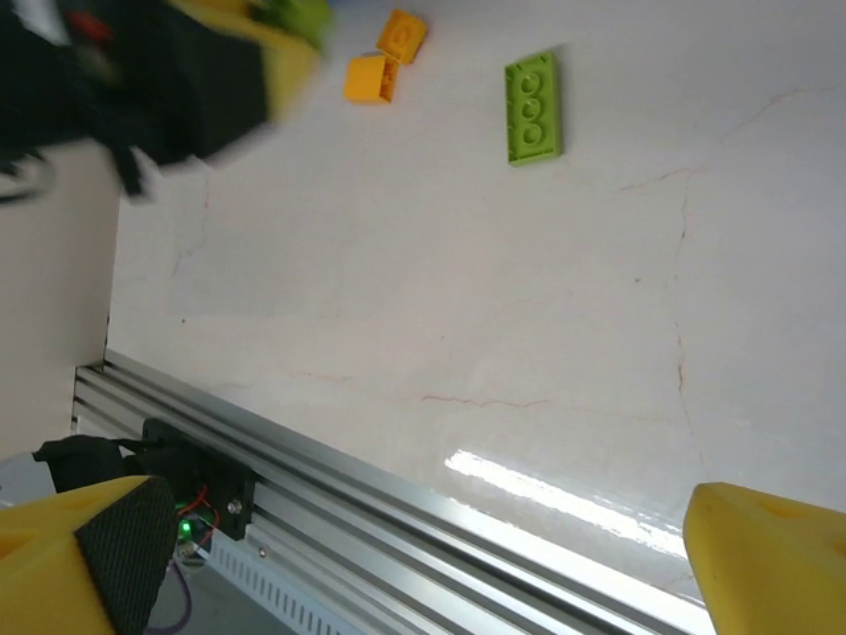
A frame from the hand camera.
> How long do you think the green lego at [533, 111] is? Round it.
7 cm
